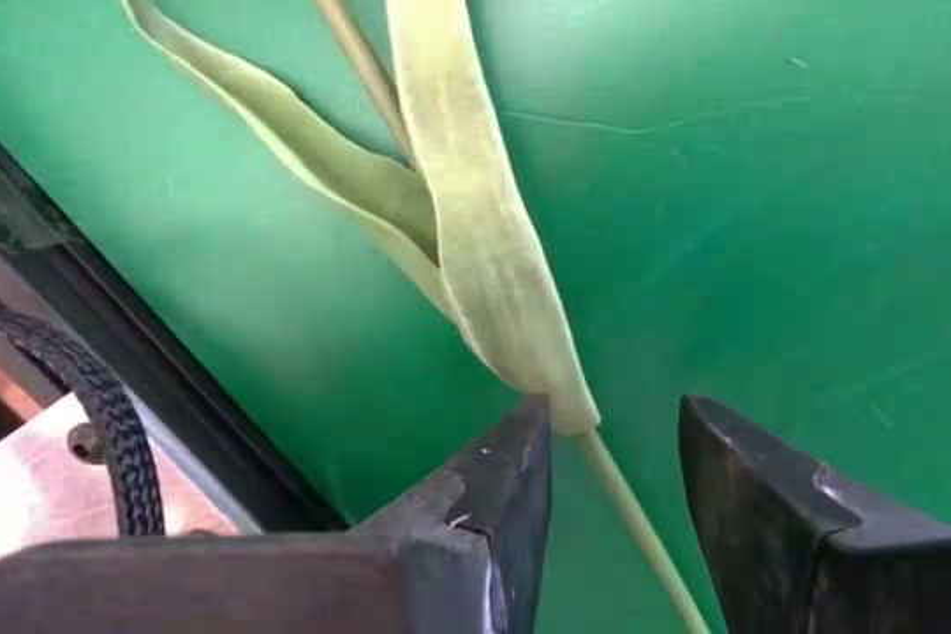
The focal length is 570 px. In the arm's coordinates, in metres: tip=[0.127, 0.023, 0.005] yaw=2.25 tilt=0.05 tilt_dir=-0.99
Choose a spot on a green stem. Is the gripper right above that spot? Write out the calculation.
Green stem: at (589, 441)
Going straight down, the gripper lands at: (612, 380)
Error right in the picture ~ -0.005 m
Error up in the picture ~ -0.015 m
Picture right, in the arm's axes = (cos(yaw), sin(yaw)) = (cos(2.25), sin(2.25)) = (-0.628, 0.778)
Picture up, in the arm's axes = (-sin(yaw), cos(yaw)) = (-0.778, -0.628)
Move = error right * picture right + error up * picture up = -0.005 * (-0.628, 0.778) + (-0.015) * (-0.778, -0.628) = (0.015, 0.006) m
New position = tip + move = (0.127, 0.023) + (0.015, 0.006) = (0.142, 0.029) m
Length of the move = sqrt(0.015**2 + 0.006**2) = 0.016 m
Lined up (within 0.02 m)? 0.016 < 0.02, so yes
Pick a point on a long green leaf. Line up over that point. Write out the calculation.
Long green leaf: at (363, 178)
Going straight down, the gripper lands at: (612, 380)
Error right in the picture ~ -0.049 m
Error up in the picture ~ 0.044 m
Picture right, in the arm's axes = (cos(yaw), sin(yaw)) = (cos(2.25), sin(2.25)) = (-0.628, 0.778)
Picture up, in the arm's axes = (-sin(yaw), cos(yaw)) = (-0.778, -0.628)
Move = error right * picture right + error up * picture up = -0.049 * (-0.628, 0.778) + 0.044 * (-0.778, -0.628) = (-0.003, -0.066) m
New position = tip + move = (0.127, 0.023) + (-0.003, -0.066) = (0.124, -0.043) m
Length of the move = sqrt((-0.003)**2 + (-0.066)**2) = 0.066 m
Lined up to begin with (within 0.02 m)? 0.066 >= 0.02, so no
